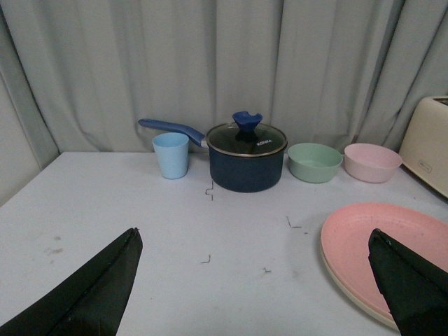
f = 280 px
Relative to the end effector, the pink plate seen at (347,229) falls on the right.
Moving straight along its axis, the tool tip reaches the level of the pink plate seen at (347,229) after two hundred sixty-seven millimetres.
